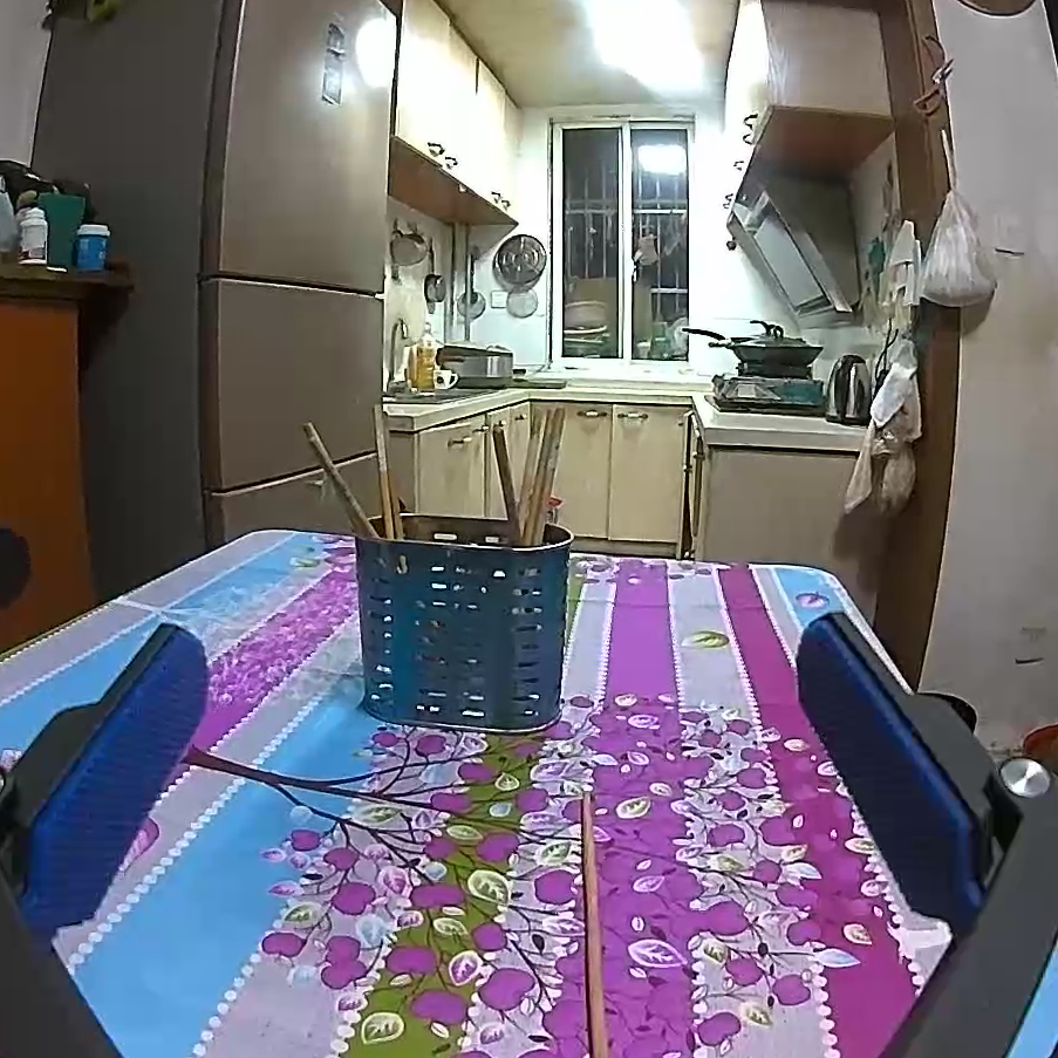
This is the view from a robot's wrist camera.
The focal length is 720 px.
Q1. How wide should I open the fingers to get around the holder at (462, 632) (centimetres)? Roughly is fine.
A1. It's about 14 centimetres across.

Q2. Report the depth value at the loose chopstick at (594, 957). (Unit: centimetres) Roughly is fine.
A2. Somewhere near 26 centimetres.

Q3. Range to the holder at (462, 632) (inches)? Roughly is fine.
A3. It's 19 inches away.

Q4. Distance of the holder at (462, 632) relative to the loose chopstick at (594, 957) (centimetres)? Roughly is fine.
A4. 24 centimetres or so.

